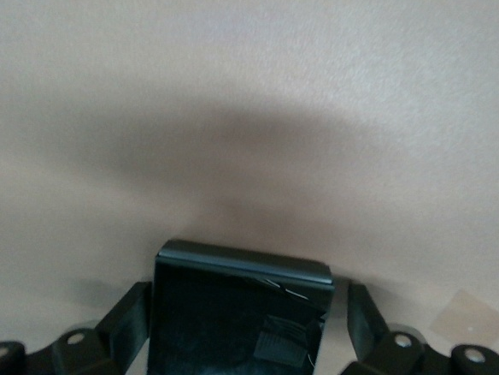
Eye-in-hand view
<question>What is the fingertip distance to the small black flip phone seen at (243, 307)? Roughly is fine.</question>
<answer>0.03m</answer>
